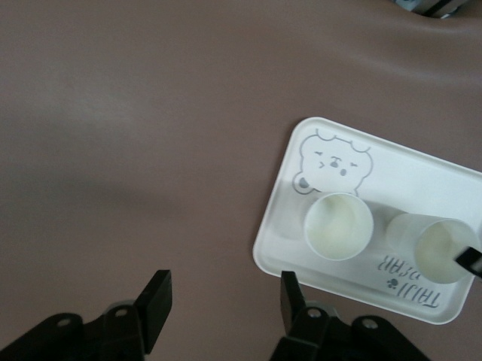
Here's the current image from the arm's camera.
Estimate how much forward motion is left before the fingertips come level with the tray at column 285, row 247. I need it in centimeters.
23.5 cm more.

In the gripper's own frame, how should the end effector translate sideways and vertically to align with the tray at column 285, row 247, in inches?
Go 2.6 in to the right and 1.8 in down.

